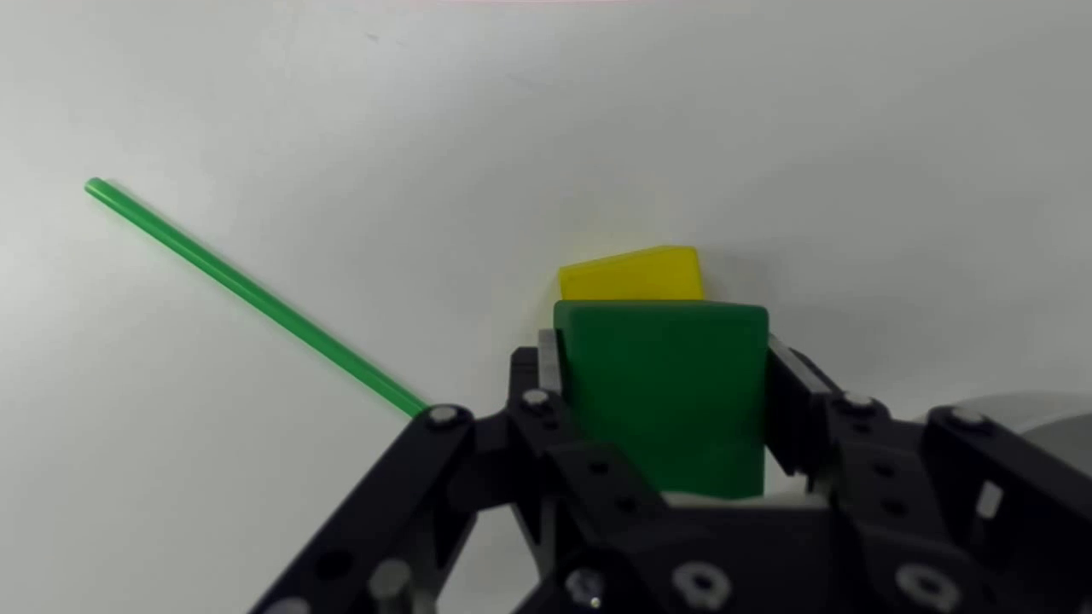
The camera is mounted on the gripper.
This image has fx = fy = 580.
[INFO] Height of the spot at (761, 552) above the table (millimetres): 178
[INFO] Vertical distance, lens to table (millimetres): 257
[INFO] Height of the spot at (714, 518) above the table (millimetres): 171
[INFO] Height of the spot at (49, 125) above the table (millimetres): 0
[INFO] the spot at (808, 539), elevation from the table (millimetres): 175
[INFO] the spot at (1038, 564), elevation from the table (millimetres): 159
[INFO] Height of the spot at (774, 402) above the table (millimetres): 110
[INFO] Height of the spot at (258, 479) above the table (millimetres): 0
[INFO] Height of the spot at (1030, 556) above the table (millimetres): 158
